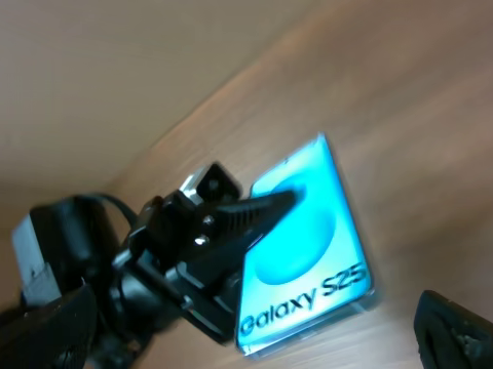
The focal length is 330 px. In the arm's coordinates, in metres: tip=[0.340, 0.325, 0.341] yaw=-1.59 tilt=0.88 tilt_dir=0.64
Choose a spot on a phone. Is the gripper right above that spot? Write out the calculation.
Phone: at (307, 283)
Going straight down, the gripper lands at: (329, 292)
Offset right in the picture ≈ -0.013 m
Offset up in the picture ≈ 0.004 m
Picture right, in the arm's axes = (cos(yaw), sin(yaw)) = (cos(-1.59), sin(-1.59)) = (-0.019, -1.000)
Picture up, in the arm's axes = (-sin(yaw), cos(yaw)) = (1.000, -0.019)
Move = offset right · picture right + offset up · picture up = -0.013 · (-0.019, -1.000) + 0.004 · (1.000, -0.019) = (0.004, 0.013) m
New position = tip + move = (0.340, 0.325) + (0.004, 0.013) = (0.344, 0.338) m
Distance to move = √(0.004² + 0.013²) = 0.014 m
Lined up (within 0.02 m)? 0.014 < 0.02, so yes
